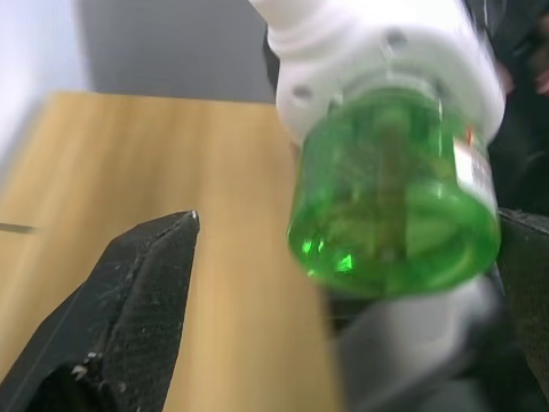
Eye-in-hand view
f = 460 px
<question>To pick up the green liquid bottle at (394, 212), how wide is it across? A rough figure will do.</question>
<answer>Somewhere near 4 centimeters.</answer>
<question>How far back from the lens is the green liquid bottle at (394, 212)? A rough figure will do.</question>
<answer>Approximately 9 centimeters.</answer>
